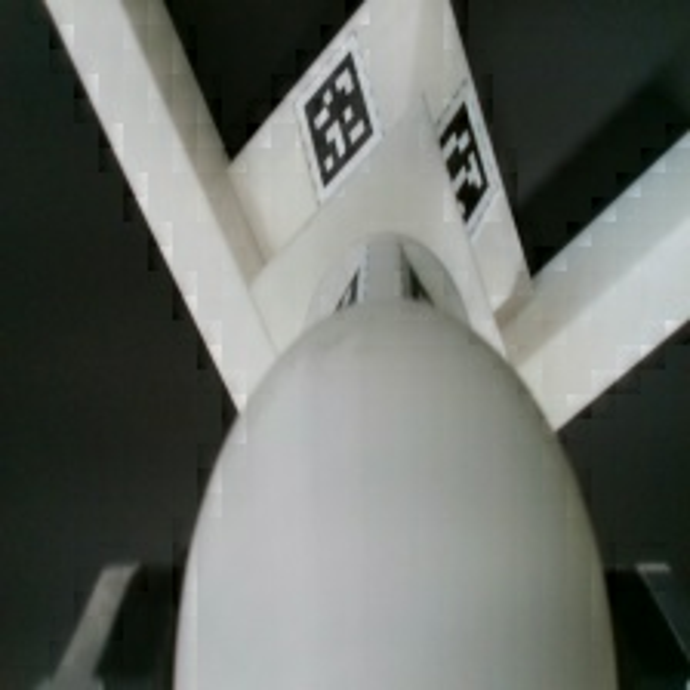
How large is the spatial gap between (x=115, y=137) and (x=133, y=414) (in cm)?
8.5

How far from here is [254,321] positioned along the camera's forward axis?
0.560 ft

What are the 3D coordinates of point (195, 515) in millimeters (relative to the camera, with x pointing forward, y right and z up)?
(230, -73, -47)

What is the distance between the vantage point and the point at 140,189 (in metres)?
0.161

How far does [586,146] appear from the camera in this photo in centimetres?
18.2

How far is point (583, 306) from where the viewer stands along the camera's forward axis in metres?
0.167

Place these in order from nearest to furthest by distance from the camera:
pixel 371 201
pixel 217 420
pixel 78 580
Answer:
pixel 371 201 < pixel 217 420 < pixel 78 580

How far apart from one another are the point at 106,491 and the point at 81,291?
5.7 centimetres

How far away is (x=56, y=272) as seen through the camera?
203mm

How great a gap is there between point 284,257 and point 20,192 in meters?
0.133

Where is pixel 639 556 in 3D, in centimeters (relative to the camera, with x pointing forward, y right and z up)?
(22.6, 13.4, -5.6)

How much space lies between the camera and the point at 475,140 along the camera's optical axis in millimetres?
171

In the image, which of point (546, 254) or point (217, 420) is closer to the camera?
point (546, 254)

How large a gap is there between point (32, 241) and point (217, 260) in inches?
3.63

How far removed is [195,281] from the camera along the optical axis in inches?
6.63

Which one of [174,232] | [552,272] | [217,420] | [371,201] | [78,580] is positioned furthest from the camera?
[78,580]

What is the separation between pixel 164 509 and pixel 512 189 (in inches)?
6.84

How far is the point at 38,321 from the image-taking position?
20.9cm

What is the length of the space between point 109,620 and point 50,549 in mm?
202

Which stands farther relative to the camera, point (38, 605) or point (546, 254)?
point (38, 605)

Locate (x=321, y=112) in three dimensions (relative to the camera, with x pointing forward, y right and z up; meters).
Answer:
(0.169, -0.010, 0.045)

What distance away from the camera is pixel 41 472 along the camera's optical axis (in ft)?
0.749

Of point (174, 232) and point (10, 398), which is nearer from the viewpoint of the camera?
point (174, 232)
